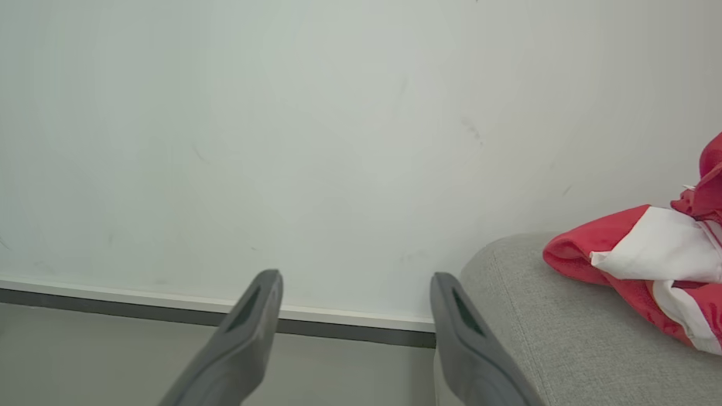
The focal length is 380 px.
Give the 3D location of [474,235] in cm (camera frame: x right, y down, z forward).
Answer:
(19.1, 5.5, 64.0)

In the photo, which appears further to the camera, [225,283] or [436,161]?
[225,283]

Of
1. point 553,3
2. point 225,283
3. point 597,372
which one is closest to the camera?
point 597,372

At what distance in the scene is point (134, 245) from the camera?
718 mm

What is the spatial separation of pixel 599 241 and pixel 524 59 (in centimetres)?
30.1

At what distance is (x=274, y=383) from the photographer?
0.645 meters

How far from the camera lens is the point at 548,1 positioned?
0.507m

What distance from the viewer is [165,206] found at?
67.8 cm

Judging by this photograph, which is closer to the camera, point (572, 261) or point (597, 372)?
point (597, 372)

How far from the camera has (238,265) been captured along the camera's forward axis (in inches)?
28.12

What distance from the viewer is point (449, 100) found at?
564 mm

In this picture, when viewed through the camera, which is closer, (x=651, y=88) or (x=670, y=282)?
(x=670, y=282)

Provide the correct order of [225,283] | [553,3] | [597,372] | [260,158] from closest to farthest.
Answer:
[597,372]
[553,3]
[260,158]
[225,283]

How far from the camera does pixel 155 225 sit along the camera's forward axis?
0.696 m

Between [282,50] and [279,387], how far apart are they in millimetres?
545

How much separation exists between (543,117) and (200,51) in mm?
499

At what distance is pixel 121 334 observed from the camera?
0.742m

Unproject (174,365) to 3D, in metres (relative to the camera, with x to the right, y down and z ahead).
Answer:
(-0.354, 0.304, 0.674)

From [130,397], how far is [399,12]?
28.99 inches

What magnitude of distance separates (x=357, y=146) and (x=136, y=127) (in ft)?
1.171

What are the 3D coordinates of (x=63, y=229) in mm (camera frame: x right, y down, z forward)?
(-580, 49, 721)

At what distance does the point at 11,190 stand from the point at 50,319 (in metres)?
0.283

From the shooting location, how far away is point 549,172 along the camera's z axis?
58.7 centimetres
